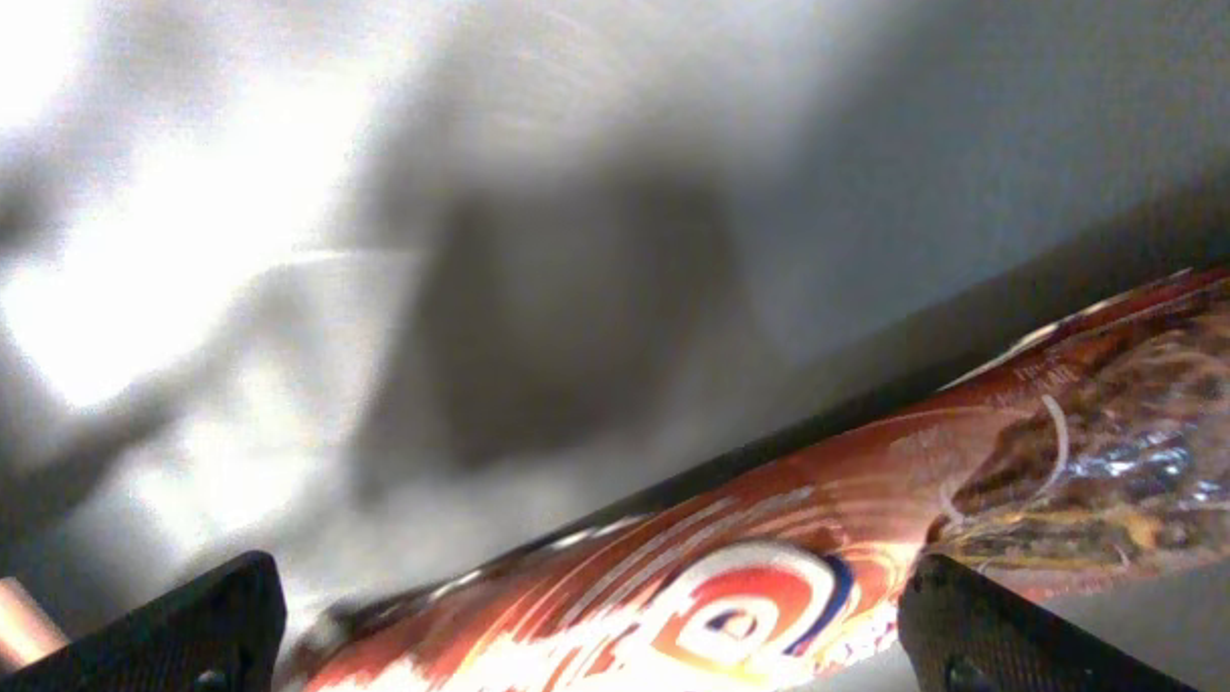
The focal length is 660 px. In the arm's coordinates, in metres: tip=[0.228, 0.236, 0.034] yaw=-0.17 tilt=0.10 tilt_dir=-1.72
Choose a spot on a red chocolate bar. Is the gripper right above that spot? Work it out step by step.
Red chocolate bar: at (678, 610)
Where the gripper would land: (580, 494)
Offset right in the picture: about 0.017 m
Offset up in the picture: about -0.013 m
Picture right, in the arm's axes = (cos(yaw), sin(yaw)) = (cos(-0.17), sin(-0.17)) = (0.986, -0.169)
Picture up, in the arm's axes = (-sin(yaw), cos(yaw)) = (0.169, 0.986)
Move = offset right * picture right + offset up * picture up = 0.017 * (0.986, -0.169) + (-0.013) * (0.169, 0.986) = (0.015, -0.016) m
Goal = tip + move = (0.228, 0.236) + (0.015, -0.016) = (0.243, 0.220) m
Distance to move = sqrt(0.015^2 + (-0.016)^2) = 0.022 m
Lined up (within 0.02 m)? 0.022 >= 0.02, so no
